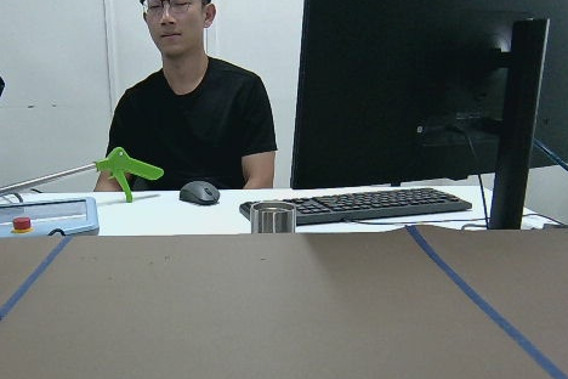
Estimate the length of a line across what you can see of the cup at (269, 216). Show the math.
Physical size ≈ 5.5 cm
Endpoints: (250, 216), (295, 216)
Size in pixels = 295 - 250 = 45 px
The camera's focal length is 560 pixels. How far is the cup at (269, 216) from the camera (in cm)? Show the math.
Distance from the camera = focal length * physical size / size in pixels = 560 * 5.5 / 45 = 68.4 cm
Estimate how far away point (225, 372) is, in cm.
37.2
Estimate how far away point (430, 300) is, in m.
0.477
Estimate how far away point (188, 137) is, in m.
1.545
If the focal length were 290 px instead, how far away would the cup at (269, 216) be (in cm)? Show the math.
Distance from the camera = focal length * physical size / size in pixels = 290 * 5.5 / 45 = 35.4 cm
